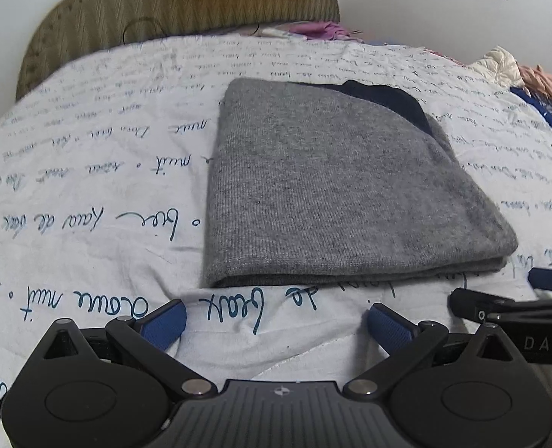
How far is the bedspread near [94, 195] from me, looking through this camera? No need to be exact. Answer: The bedspread near [94, 195] appears at a camera distance of 0.19 m.
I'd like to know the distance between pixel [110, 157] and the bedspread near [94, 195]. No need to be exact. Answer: The estimated distance from the bedspread near [94, 195] to pixel [110, 157] is 0.05 m.
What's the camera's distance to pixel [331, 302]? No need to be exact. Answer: By my estimate, pixel [331, 302] is 0.14 m from the camera.
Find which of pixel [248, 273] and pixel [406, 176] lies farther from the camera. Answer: Between pixel [248, 273] and pixel [406, 176], the greater distance from the camera belongs to pixel [406, 176].
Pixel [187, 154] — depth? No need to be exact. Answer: From the viewpoint of this photo, pixel [187, 154] is 0.23 m away.
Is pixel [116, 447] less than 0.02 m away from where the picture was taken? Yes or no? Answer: no
